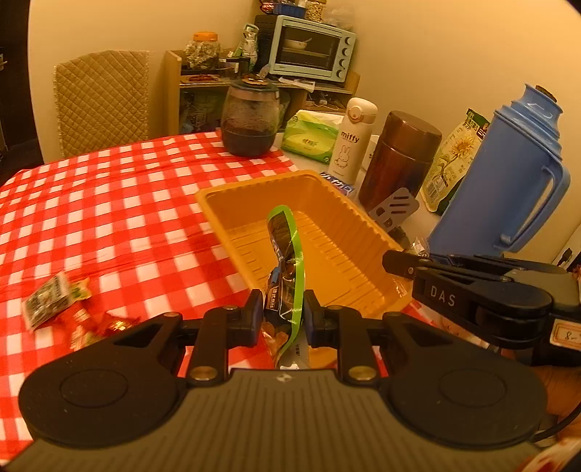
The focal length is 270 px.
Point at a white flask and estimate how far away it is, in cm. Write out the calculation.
Pixel: (356, 126)
Endpoints: (337, 135), (367, 145)
Apparent size = √((367 - 337)² + (145 - 135)²) = 32 px
Physical size ≈ 6.4 cm
Distance = focal length × physical size / apparent size = 270 × 6.4 / 32 = 54.0 cm
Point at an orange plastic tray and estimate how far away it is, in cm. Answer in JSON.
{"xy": [344, 243], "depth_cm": 41.2}
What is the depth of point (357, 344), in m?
0.074
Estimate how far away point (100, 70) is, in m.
0.767
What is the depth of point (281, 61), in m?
1.067
